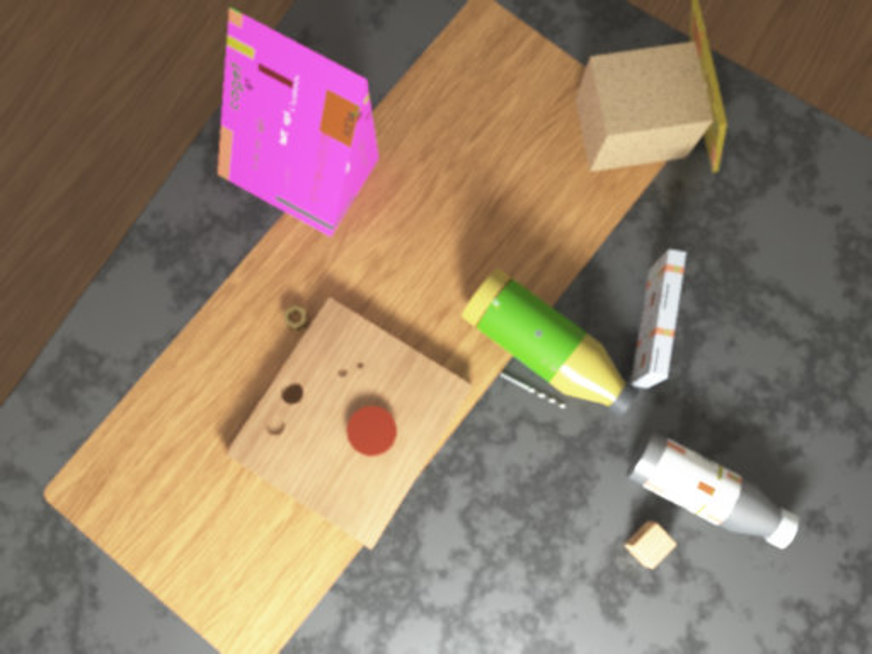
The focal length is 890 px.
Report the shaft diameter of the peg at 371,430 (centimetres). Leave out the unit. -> 4
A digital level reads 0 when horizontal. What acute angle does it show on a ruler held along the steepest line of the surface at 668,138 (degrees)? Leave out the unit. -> 90
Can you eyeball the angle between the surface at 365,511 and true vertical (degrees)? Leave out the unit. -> 90
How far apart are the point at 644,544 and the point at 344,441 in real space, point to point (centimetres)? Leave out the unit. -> 27
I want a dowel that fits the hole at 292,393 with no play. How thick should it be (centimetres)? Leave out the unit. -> 2
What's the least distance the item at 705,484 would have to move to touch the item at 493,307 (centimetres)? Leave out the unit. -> 3
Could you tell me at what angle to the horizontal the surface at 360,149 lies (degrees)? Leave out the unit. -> 90
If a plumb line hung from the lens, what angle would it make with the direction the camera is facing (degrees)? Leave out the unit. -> 11
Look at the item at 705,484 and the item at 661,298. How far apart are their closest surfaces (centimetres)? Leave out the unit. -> 4
